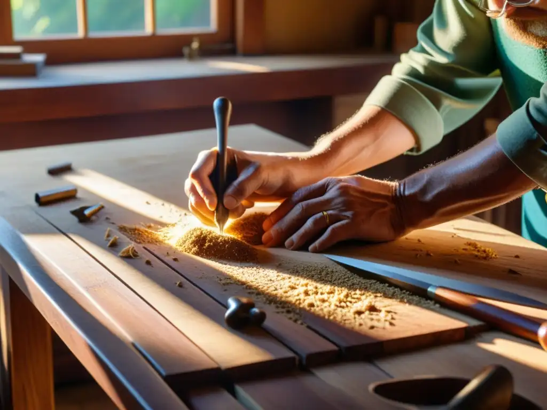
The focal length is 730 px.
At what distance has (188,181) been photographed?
1.41 meters

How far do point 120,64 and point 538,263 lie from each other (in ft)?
6.66

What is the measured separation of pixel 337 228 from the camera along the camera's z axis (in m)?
1.27

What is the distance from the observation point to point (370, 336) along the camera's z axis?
0.92 m

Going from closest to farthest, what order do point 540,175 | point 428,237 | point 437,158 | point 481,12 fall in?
point 540,175
point 428,237
point 481,12
point 437,158

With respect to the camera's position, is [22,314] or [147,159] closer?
[22,314]

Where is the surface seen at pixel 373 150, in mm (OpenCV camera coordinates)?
(224, -122, 1637)

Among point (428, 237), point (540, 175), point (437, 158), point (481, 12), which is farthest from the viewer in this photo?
point (437, 158)

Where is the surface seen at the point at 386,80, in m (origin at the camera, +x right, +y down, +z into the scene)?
(0.26, -0.28, 1.66)

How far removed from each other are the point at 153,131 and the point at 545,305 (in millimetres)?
2001

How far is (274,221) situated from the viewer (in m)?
1.35

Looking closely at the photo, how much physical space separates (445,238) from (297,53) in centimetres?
203

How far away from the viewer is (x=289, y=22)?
3.18m

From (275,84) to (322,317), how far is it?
1.86 metres

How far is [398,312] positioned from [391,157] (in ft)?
2.37

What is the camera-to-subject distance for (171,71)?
2.67 metres

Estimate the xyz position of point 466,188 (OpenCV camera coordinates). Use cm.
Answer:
(33, -3, 125)

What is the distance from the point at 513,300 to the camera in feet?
3.40

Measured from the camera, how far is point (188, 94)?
102 inches

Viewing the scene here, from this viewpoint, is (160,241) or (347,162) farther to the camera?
(347,162)

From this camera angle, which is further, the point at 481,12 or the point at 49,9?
the point at 49,9

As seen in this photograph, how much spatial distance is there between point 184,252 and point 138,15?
9.13 ft

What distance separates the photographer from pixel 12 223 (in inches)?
53.6
